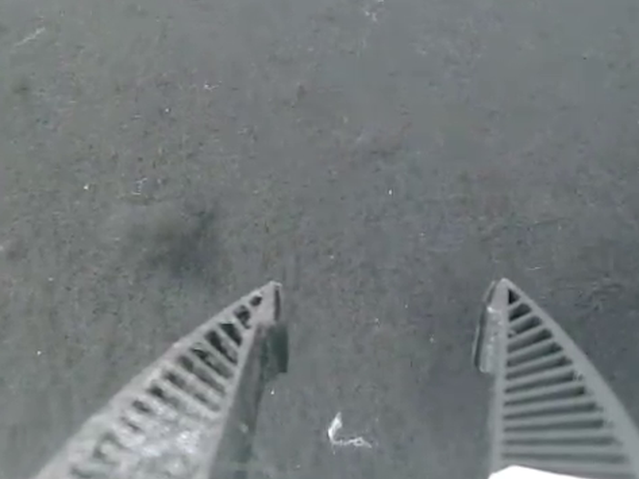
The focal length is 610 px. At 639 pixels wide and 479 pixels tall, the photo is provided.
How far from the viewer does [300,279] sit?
0.22 m

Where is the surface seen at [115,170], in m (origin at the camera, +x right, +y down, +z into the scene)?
(-0.083, -0.028, 0.252)

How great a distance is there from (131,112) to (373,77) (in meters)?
0.10

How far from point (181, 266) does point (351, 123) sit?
8.7 cm

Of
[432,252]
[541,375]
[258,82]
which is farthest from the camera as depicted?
[258,82]

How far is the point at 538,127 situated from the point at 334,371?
120 mm

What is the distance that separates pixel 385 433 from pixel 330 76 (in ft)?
0.48

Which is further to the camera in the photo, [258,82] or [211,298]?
[258,82]

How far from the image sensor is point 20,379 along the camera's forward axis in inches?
8.52

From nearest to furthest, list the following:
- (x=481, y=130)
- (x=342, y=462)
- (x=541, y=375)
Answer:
1. (x=541, y=375)
2. (x=342, y=462)
3. (x=481, y=130)

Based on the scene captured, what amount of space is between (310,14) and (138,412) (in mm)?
222

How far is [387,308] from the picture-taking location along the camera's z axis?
206 mm

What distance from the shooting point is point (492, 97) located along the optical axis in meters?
0.24

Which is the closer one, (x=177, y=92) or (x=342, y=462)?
(x=342, y=462)

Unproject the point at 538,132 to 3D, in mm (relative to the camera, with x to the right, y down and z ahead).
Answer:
(82, -40, 228)

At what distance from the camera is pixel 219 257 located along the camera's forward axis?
226mm

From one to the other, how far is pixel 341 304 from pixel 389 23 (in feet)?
0.43

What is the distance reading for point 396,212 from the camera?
0.22 m

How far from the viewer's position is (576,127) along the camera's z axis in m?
0.23

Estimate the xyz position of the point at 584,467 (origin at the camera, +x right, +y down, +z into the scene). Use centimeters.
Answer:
(3.9, 3.3, 9.0)

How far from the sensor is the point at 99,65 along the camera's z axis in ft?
0.92

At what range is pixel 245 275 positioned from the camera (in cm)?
22.0

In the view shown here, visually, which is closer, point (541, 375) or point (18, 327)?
point (541, 375)
